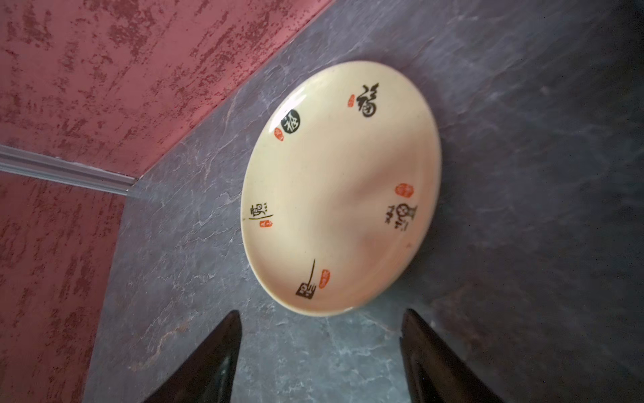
In the gripper frame, what is the left/right and up/down move toward the cream-yellow plate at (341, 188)? -> 18 mm to the right and 24 mm up
Along the gripper's pointing direction, how far is the fingertip plane from the cream-yellow plate? -> 75 mm
